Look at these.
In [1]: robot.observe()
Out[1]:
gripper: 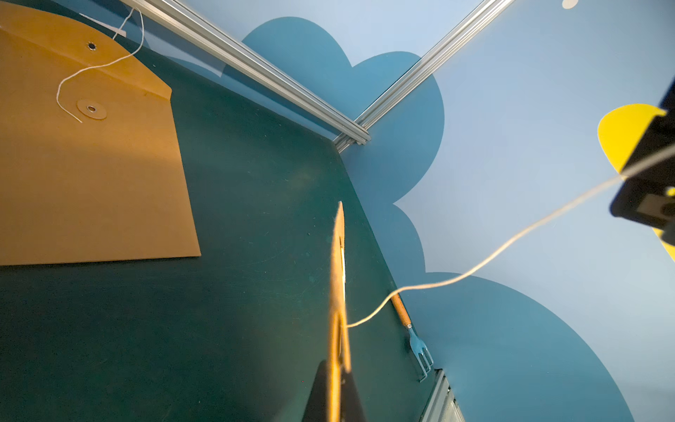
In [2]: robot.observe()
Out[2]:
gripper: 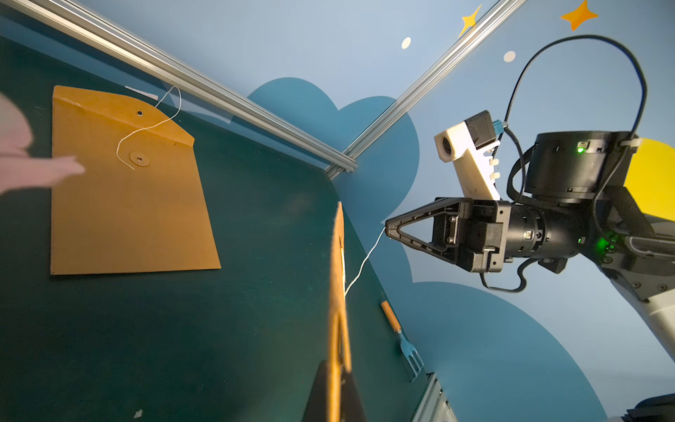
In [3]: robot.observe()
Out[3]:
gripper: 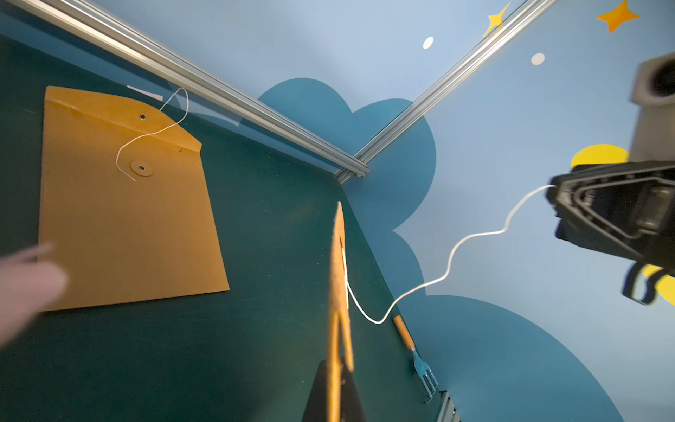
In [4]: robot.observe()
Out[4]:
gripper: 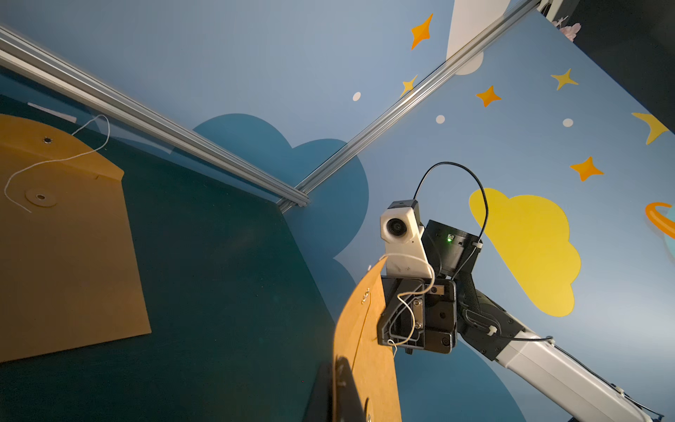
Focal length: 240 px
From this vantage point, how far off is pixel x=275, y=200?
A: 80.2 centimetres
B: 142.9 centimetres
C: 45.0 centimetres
A
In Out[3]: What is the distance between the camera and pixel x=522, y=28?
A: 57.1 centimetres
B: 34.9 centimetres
A
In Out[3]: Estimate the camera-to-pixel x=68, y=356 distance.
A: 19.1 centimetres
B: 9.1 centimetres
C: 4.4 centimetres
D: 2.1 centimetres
A
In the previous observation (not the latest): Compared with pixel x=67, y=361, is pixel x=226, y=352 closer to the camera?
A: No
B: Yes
A
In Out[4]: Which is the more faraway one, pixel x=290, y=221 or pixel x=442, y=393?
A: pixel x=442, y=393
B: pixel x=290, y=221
B
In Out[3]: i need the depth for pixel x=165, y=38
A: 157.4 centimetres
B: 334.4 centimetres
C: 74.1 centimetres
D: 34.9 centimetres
D
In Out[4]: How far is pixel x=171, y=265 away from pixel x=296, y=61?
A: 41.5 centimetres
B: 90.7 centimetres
A
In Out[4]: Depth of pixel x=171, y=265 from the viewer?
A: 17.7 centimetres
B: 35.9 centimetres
B
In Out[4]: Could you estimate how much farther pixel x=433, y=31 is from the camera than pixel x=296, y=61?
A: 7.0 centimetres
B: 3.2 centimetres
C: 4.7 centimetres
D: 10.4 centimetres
D
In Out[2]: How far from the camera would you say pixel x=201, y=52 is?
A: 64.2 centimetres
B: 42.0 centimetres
B
